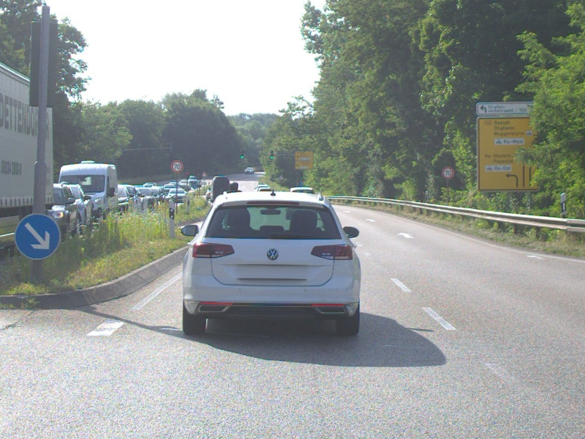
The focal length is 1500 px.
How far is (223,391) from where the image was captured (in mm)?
11040

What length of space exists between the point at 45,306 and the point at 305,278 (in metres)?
5.08

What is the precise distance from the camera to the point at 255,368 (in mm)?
12625

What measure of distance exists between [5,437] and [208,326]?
5.19m

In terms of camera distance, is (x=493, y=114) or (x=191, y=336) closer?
(x=191, y=336)

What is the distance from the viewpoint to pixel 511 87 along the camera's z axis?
2742 inches

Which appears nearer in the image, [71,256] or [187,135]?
[71,256]

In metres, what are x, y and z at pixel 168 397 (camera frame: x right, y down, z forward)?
(-0.89, 1.27, 10.84)

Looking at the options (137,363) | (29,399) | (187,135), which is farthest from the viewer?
(187,135)

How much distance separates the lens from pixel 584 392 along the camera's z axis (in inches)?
440

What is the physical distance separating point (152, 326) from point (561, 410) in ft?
21.3

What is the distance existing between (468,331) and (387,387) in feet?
14.5

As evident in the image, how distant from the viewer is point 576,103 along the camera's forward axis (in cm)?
4785

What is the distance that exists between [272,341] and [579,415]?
489 cm

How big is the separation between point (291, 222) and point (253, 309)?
86 cm

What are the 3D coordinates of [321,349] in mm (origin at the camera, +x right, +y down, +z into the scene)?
(272, 1189, 13892)

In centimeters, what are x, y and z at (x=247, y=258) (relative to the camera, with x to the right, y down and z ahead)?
(-40, 35, 1366)

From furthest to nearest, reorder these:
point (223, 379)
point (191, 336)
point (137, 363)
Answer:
1. point (191, 336)
2. point (137, 363)
3. point (223, 379)

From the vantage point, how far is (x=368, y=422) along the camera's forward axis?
9661 mm

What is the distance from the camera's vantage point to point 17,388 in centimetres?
1124

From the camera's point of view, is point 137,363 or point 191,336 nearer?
point 137,363

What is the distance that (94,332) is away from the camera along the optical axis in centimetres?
1515

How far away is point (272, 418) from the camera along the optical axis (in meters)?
9.88
